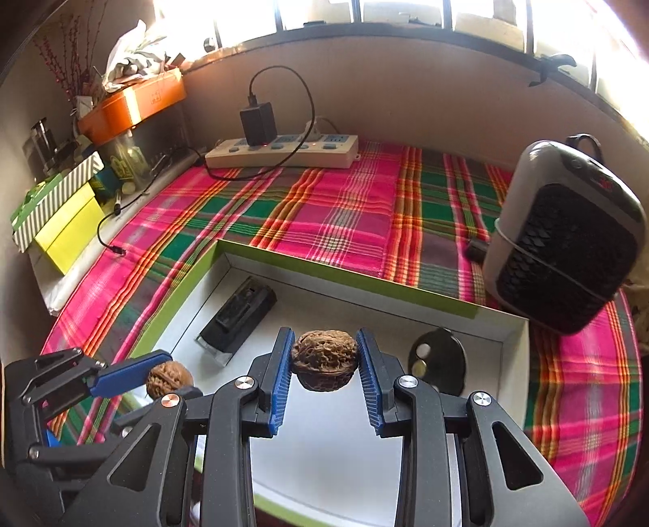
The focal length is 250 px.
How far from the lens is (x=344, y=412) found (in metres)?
0.133

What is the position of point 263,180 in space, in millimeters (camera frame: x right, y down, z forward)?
(-82, -127, 322)

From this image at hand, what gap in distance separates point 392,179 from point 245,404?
11.67 inches

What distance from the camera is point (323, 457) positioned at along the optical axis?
0.379 feet

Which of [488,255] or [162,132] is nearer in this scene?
[488,255]

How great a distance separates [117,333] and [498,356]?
0.333m

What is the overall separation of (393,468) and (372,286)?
0.116 metres

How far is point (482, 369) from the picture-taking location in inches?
5.32

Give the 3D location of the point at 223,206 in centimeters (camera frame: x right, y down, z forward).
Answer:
(-12.5, -8.2, 28.9)

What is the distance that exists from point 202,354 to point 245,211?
0.173 meters

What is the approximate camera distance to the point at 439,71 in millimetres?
249

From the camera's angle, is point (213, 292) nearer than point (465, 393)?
No

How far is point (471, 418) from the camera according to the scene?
5.8 centimetres

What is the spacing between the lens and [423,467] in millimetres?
43

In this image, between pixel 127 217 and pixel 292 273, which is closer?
pixel 292 273

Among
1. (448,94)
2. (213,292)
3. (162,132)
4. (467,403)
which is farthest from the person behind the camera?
(162,132)

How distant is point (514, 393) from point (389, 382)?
97 mm

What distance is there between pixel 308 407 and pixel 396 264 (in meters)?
0.132

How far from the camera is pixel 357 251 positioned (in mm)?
217

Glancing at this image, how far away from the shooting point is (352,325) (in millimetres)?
170

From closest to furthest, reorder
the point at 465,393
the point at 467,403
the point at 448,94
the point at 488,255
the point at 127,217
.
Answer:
the point at 467,403 < the point at 465,393 < the point at 488,255 < the point at 448,94 < the point at 127,217

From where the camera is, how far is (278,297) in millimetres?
191

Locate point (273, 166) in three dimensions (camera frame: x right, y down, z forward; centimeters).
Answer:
(-7.4, -15.7, 34.3)
